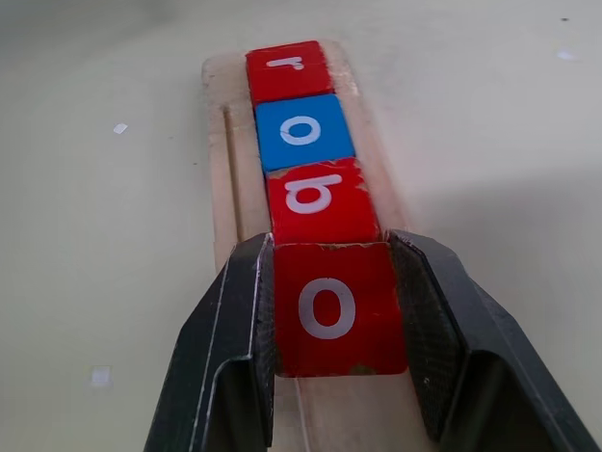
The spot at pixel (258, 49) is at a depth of 16 cm.
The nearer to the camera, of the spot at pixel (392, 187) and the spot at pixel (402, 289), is the spot at pixel (402, 289).
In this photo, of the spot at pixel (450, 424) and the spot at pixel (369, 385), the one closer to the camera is the spot at pixel (450, 424).
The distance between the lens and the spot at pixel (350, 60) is 16 cm.
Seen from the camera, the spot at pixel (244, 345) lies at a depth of 6 cm.
